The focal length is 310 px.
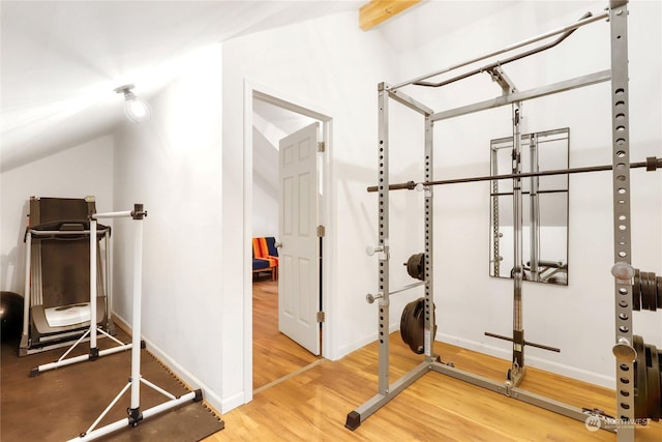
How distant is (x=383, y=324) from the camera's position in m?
2.00

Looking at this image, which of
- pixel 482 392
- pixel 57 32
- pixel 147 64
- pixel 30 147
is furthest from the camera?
pixel 30 147

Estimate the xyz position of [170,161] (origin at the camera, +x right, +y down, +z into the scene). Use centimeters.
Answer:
(-133, -49, 254)

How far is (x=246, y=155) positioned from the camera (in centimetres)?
203

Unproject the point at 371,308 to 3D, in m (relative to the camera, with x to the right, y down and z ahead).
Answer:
(0.40, 0.87, 3.03)

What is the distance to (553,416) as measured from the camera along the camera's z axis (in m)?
1.87

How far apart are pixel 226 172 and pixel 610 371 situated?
117 inches

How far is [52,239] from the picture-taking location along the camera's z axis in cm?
323

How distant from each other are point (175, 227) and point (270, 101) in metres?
1.24

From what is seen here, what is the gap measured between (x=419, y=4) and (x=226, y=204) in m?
2.48

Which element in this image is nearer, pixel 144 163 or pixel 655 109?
pixel 655 109

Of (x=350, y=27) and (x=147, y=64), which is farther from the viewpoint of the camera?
(x=350, y=27)

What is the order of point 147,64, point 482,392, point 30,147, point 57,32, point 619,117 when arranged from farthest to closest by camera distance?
1. point 30,147
2. point 482,392
3. point 147,64
4. point 619,117
5. point 57,32

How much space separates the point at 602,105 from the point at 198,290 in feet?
10.3

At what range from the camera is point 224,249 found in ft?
6.36

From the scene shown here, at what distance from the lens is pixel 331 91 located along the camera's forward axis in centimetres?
265

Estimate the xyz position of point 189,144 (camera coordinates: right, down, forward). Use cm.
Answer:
(-104, -57, 227)

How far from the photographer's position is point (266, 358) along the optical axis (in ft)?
8.80

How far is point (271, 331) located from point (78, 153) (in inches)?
125

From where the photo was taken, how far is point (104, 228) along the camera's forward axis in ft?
10.6

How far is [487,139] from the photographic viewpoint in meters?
2.72

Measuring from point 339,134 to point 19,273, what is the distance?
385 centimetres

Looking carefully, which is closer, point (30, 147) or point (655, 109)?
point (655, 109)
